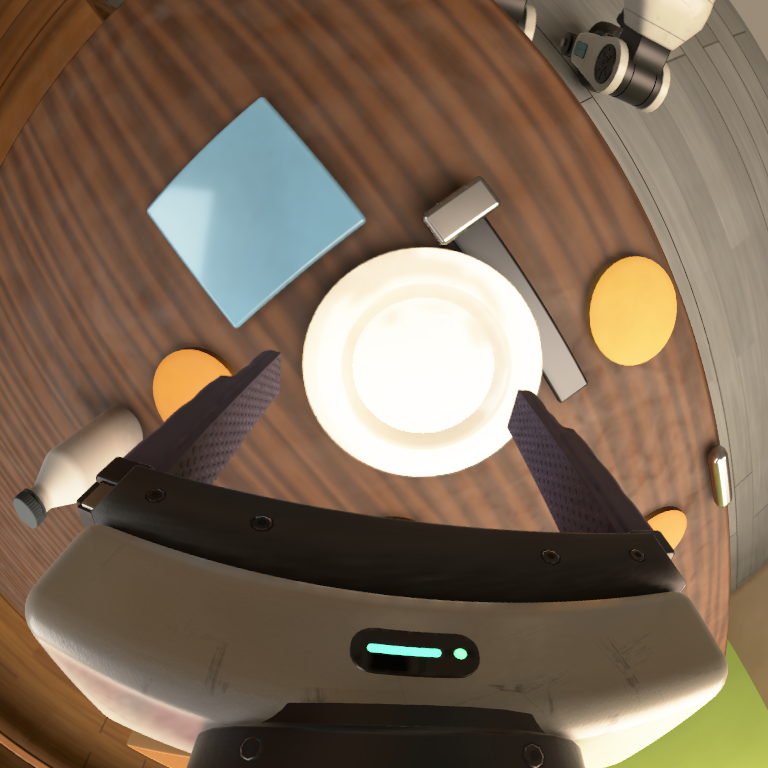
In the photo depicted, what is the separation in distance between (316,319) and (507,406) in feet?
0.516

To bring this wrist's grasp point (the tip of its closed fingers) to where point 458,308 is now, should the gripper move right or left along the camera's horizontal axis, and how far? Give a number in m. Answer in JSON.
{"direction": "right", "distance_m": 0.046}

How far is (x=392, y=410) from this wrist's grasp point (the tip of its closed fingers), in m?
0.097

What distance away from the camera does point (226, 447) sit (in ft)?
0.450

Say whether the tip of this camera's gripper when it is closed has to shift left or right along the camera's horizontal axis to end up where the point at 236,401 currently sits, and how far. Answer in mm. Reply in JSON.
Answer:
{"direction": "left", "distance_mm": 65}

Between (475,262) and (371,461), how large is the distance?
172 mm

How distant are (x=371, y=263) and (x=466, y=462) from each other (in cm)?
17.1

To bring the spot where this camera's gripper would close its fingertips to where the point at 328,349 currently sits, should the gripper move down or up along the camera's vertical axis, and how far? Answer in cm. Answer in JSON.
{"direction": "up", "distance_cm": 2.9}

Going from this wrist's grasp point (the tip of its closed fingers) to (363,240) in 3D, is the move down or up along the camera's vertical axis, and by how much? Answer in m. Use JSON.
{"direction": "up", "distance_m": 0.106}

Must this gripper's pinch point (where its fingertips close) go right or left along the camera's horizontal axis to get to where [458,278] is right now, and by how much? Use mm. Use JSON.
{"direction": "right", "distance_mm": 44}

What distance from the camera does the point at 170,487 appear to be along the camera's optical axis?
0.237 feet

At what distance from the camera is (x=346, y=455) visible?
1.066 feet

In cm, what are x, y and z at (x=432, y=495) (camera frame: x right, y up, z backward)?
(4.3, -10.0, -33.6)

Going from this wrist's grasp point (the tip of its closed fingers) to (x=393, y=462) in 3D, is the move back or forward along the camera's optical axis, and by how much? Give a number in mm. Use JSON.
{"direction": "forward", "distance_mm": 101}

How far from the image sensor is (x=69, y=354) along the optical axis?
30.3 centimetres

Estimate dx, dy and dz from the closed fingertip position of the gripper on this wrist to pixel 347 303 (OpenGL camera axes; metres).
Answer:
(-0.033, 0.060, -0.058)

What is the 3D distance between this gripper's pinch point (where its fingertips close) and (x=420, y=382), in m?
0.089

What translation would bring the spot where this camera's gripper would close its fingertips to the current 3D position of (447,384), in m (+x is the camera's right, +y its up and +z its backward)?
(0.041, 0.003, -0.086)

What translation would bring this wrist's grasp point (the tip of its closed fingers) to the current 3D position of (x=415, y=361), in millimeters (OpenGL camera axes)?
(16, 20, -80)

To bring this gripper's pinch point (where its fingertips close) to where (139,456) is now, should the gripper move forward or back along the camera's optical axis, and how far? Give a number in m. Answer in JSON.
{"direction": "back", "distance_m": 0.113}
